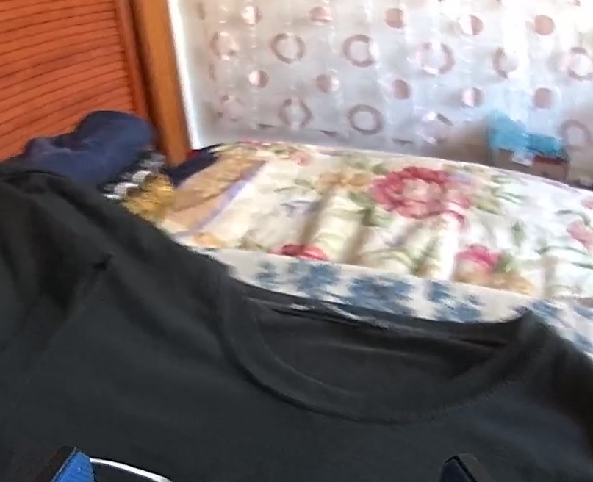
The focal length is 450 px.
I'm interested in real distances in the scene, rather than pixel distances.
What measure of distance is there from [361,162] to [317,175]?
14.6 centimetres

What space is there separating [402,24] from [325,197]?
1087 millimetres

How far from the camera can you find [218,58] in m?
2.054

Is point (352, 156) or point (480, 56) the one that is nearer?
point (352, 156)

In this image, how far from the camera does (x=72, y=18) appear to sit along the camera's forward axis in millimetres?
912

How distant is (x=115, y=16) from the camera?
41.35 inches

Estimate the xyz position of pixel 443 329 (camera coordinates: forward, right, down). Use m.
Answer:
(0.252, 0.086, 0.049)

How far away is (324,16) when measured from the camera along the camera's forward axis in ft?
5.884

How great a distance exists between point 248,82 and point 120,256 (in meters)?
1.969

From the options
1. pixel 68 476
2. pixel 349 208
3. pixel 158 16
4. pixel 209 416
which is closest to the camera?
pixel 68 476

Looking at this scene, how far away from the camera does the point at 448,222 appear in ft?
3.070

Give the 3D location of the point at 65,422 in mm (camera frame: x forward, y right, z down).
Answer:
(191, -116, 87)

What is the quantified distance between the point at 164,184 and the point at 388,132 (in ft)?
5.659

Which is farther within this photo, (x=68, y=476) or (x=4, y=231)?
(x=4, y=231)

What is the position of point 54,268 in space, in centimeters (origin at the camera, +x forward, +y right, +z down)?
(23.7, -14.0, 1.1)

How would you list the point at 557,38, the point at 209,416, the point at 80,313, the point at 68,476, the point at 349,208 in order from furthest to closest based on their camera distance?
the point at 557,38 > the point at 349,208 > the point at 80,313 > the point at 209,416 > the point at 68,476

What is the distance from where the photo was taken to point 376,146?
200.5 centimetres

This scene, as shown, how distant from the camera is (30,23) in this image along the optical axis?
799 mm

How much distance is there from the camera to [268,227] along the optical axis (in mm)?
963

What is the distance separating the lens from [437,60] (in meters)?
1.728

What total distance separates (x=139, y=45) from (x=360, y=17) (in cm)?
100.4

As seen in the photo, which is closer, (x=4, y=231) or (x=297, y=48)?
(x=4, y=231)

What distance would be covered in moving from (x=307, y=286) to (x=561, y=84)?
5.886 feet
